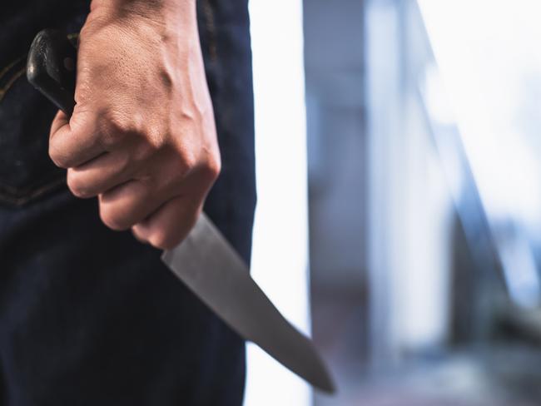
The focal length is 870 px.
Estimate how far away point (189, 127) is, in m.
0.41
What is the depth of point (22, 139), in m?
0.46
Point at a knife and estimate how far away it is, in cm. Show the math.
Position in the image: (199, 246)
Edge pixels: (32, 44), (324, 391)
Size in the image = √((324 - 32)² + (391 - 44)²) = 454 px
True size ≈ 25.0 cm
Depth = focal length · true size / size in the image = 870 · 25.0 / 454 = 47.9 cm
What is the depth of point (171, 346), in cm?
50.1
